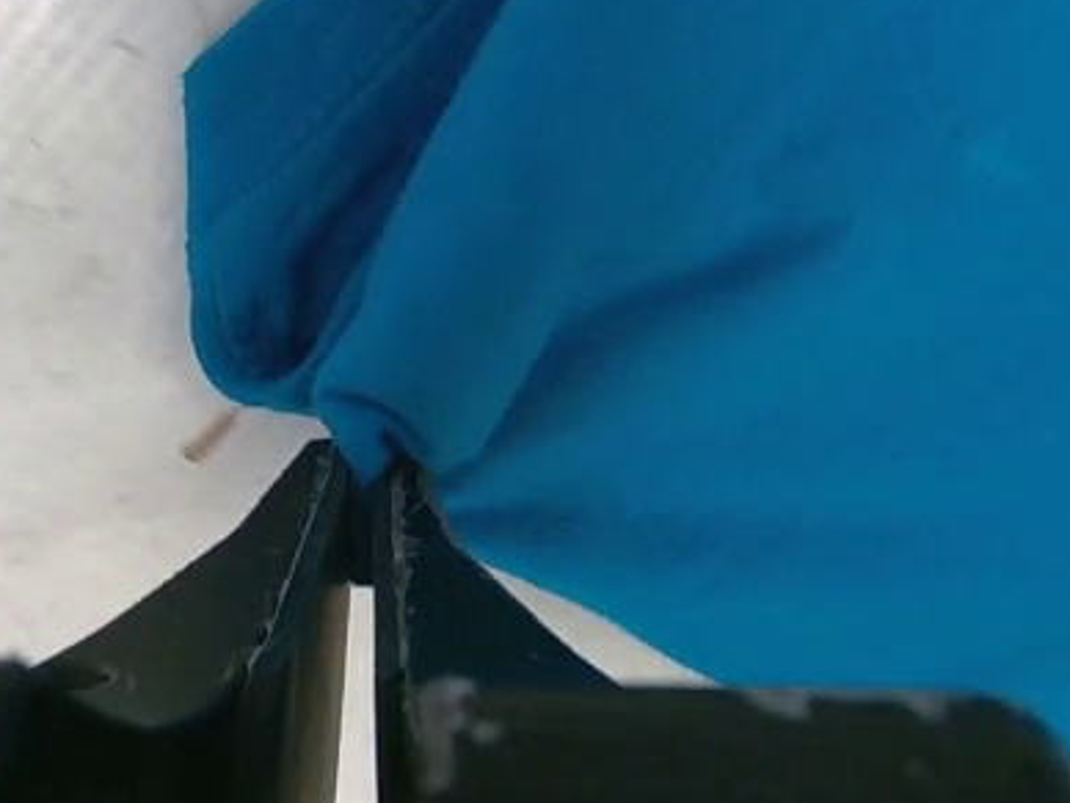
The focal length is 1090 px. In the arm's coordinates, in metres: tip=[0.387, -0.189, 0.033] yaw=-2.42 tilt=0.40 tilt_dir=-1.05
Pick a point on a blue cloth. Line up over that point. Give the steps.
Blue cloth: pixel (751, 164)
Going straight down, the gripper lands at: (359, 415)
Offset right in the image ≈ 0.053 m
Offset up in the image ≈ 0.039 m
Image right, in the arm's axes = (cos(yaw), sin(yaw)) = (cos(-2.42), sin(-2.42)) = (-0.751, -0.661)
Image up, in the arm's axes = (-sin(yaw), cos(yaw)) = (0.661, -0.751)
Move = offset right · image right + offset up · image up = 0.053 · (-0.751, -0.661) + 0.039 · (0.661, -0.751) = (-0.014, -0.064) m
New position = tip + move = (0.387, -0.189) + (-0.014, -0.064) = (0.373, -0.253) m
Length of the move = √((-0.014)² + (-0.064)²) = 0.066 m
Lined up already (within 0.02 m)? 0.066 ≥ 0.02, so no
